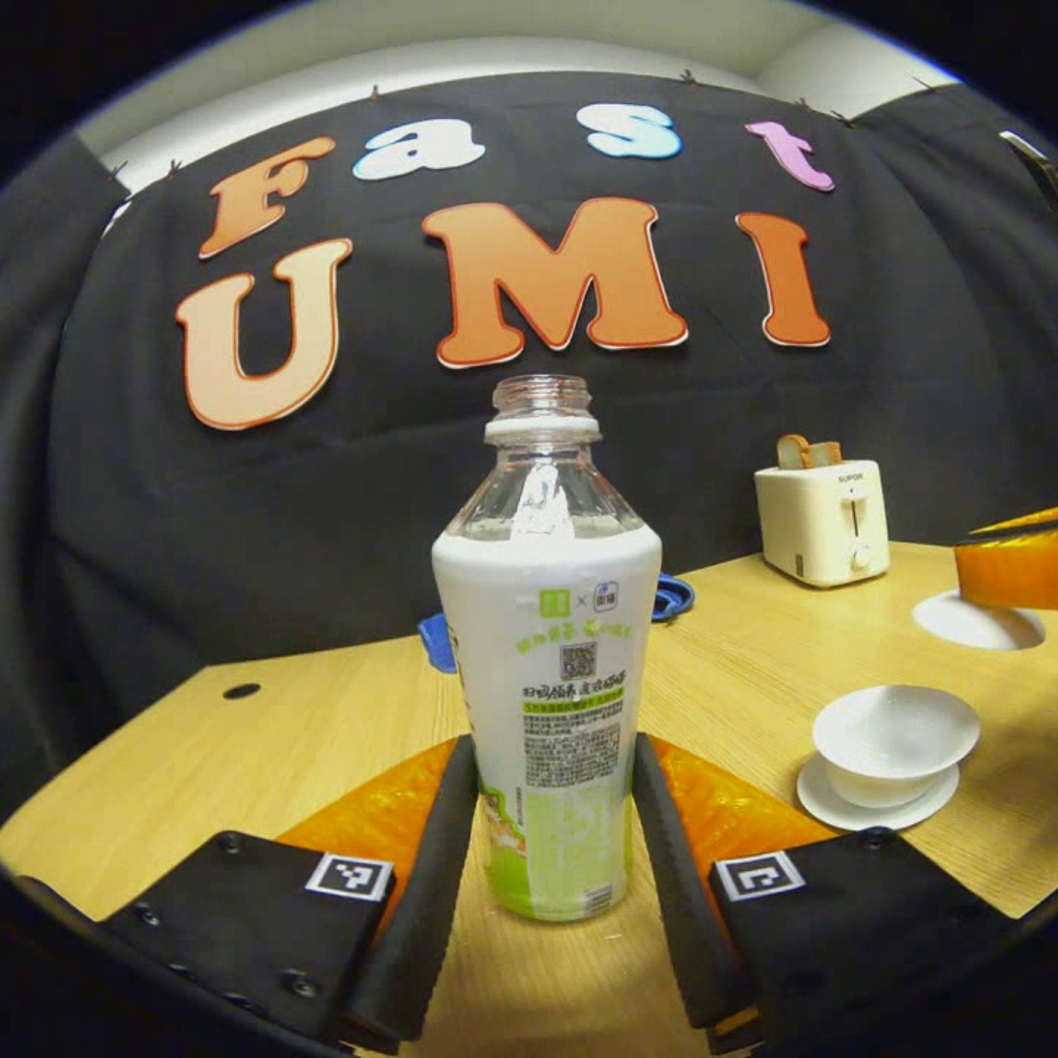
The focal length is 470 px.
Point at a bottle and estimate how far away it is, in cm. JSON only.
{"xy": [547, 553], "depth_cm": 9.1}
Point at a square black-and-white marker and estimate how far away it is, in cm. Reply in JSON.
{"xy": [338, 869], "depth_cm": 6.0}
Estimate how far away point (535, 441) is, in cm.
10.2
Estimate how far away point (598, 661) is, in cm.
9.9
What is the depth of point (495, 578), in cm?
9.3
